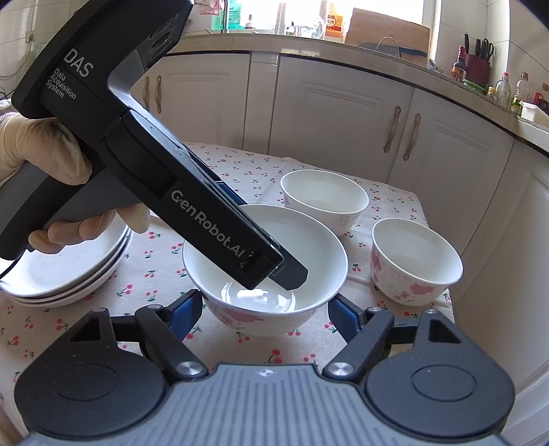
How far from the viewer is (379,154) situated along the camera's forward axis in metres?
0.661

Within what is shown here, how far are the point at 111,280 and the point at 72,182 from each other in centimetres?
17.0

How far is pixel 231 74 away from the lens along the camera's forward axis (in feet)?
2.150

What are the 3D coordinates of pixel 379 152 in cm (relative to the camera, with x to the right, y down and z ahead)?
(32.7, -23.7, 65.8)

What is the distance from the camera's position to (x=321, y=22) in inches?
20.74

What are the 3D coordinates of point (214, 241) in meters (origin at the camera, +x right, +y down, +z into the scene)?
(-0.017, 0.002, 0.083)

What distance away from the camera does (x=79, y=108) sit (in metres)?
0.069

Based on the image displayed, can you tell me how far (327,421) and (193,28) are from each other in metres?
1.506

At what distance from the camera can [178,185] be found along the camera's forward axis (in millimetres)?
77

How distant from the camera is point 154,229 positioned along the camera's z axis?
29.9 cm

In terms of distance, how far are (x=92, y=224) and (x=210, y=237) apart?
8.5cm

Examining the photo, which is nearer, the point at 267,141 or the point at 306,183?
the point at 306,183

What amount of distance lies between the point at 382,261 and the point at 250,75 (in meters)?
0.670

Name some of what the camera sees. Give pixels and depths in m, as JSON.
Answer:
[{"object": "bowl", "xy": [309, 240], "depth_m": 0.180}]

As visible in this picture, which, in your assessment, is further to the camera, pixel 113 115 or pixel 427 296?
pixel 427 296

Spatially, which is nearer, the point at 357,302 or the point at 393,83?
the point at 357,302

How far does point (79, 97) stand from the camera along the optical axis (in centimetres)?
6.7

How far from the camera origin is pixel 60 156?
78 mm
